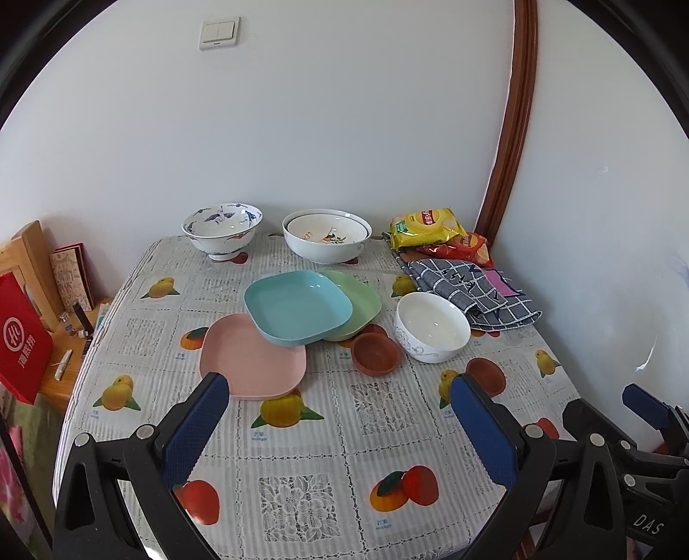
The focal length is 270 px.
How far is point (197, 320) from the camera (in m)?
0.39
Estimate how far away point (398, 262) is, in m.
0.61
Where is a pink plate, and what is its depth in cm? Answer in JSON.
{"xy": [259, 370], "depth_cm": 33.4}
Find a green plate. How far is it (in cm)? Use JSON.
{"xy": [364, 300], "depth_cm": 45.3}
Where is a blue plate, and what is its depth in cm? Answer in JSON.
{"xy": [297, 308], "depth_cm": 38.9}
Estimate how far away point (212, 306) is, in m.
0.42
